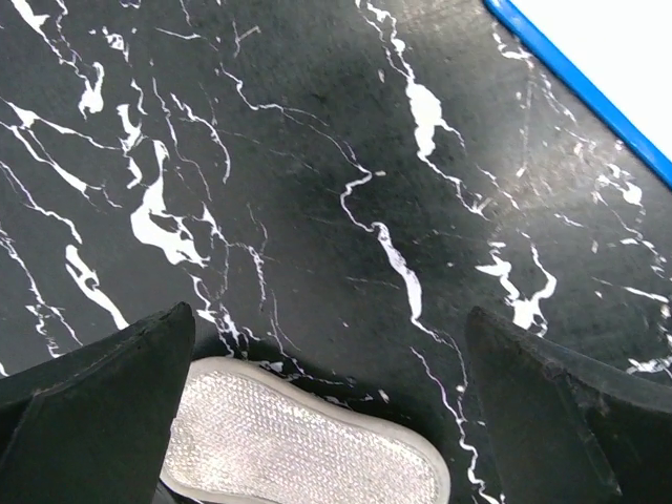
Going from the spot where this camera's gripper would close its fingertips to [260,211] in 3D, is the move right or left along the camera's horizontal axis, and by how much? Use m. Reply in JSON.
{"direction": "left", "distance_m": 0.030}

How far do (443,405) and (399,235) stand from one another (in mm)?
92

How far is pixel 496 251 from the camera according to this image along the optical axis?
0.188m

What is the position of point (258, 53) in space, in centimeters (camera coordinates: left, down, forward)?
(2.9, -7.5, 17.2)

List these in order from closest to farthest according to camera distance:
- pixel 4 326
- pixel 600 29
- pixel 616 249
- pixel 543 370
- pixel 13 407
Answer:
pixel 13 407, pixel 543 370, pixel 600 29, pixel 616 249, pixel 4 326

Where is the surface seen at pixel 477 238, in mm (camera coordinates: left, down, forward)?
(-58, -5, 187)

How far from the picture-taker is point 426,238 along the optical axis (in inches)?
7.50

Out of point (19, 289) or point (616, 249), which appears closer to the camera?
point (616, 249)

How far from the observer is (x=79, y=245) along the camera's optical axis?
217 millimetres

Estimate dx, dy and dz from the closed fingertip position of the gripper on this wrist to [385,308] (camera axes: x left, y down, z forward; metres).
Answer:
(-0.025, 0.006, 0.057)

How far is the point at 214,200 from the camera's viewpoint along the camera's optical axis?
0.197 meters

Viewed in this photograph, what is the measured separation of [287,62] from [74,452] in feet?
0.474

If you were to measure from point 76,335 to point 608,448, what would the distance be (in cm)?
24.7

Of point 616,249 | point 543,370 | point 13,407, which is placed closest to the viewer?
point 13,407

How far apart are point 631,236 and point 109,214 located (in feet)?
0.732

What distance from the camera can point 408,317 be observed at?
0.676ft

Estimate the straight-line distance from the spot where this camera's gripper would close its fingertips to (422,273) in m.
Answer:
0.063

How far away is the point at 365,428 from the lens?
0.216m

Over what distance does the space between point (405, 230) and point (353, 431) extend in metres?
0.101

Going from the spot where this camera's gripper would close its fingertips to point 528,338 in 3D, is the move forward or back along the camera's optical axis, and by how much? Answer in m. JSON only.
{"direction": "back", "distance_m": 0.041}

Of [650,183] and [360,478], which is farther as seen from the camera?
[360,478]

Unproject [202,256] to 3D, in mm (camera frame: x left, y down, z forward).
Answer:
(62, 2, 209)

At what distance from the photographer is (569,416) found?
0.269 ft

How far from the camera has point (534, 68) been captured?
0.161 meters

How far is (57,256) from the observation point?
22.1cm

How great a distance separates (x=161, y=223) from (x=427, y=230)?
0.389ft

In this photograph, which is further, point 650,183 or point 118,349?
point 650,183
